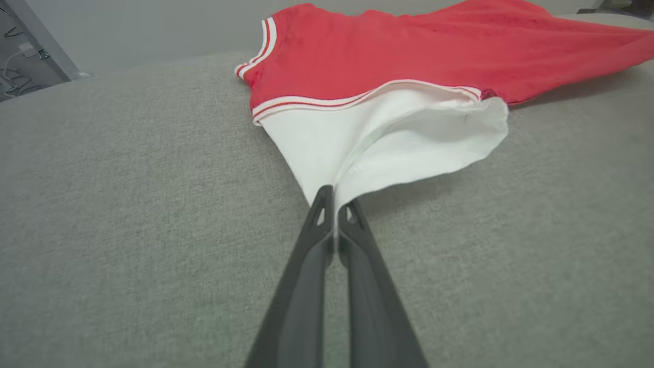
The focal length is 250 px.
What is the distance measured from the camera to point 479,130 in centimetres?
14.6

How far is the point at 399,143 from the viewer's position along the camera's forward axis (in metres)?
0.141

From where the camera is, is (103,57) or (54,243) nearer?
(54,243)

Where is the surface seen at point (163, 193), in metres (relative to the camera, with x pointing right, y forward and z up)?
(-0.104, 0.157, -0.012)

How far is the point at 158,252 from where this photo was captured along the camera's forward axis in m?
0.135

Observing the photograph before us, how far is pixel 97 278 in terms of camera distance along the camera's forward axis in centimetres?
12.7

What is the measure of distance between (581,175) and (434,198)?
108 millimetres

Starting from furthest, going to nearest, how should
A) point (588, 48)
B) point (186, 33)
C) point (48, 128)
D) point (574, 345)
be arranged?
point (186, 33) → point (588, 48) → point (48, 128) → point (574, 345)

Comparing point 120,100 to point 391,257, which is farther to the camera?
point 120,100

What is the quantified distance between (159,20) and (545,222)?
0.610m

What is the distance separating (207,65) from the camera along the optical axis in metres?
0.260

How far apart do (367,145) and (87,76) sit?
0.652 metres

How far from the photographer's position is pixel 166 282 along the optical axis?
0.415ft

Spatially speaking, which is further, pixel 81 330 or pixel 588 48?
pixel 588 48

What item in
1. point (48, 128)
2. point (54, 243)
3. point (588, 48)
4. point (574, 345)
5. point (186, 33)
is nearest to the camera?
point (574, 345)

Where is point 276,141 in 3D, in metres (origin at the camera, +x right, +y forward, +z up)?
(-0.033, 0.165, 0.022)

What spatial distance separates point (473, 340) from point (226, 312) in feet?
0.383

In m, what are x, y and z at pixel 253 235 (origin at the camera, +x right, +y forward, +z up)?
(-0.042, 0.140, -0.034)

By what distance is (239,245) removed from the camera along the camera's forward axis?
137mm

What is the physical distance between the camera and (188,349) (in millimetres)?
110

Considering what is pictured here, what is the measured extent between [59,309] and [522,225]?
25.5 cm

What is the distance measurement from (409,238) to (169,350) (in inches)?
5.09

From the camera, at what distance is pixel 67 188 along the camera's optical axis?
162 mm
